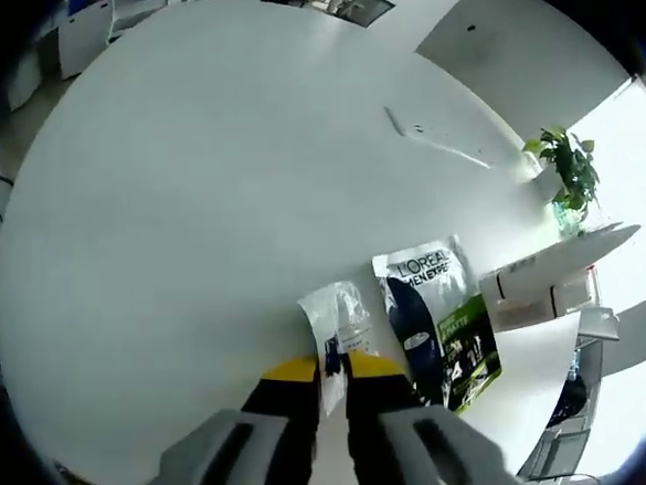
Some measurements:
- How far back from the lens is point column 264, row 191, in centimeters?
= 14.6
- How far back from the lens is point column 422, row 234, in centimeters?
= 18.7
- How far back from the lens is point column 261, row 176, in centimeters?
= 15.0
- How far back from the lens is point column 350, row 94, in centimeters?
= 23.9
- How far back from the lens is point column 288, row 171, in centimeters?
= 16.0
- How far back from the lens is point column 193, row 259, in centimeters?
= 11.5
